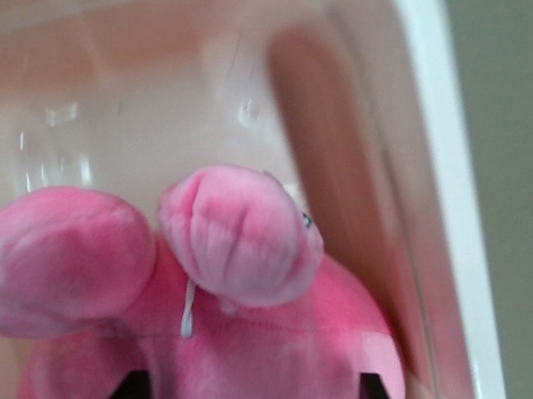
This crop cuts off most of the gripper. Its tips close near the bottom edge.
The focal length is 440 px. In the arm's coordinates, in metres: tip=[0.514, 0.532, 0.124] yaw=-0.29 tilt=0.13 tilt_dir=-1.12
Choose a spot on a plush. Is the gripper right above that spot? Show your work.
Plush: at (253, 332)
Going straight down, the gripper lands at: (258, 387)
Offset right in the picture ≈ -0.002 m
Offset up in the picture ≈ 0.019 m
Picture right, in the arm's axes = (cos(yaw), sin(yaw)) = (cos(-0.29), sin(-0.29)) = (0.958, -0.286)
Picture up, in the arm's axes = (-sin(yaw), cos(yaw)) = (0.286, 0.958)
Move = offset right * picture right + offset up * picture up = -0.002 * (0.958, -0.286) + 0.019 * (0.286, 0.958) = (0.004, 0.019) m
New position = tip + move = (0.514, 0.532) + (0.004, 0.019) = (0.518, 0.551) m
Length of the move = sqrt(0.004^2 + 0.019^2) = 0.019 m
Lined up (within 0.02 m)? 0.019 < 0.02, so yes
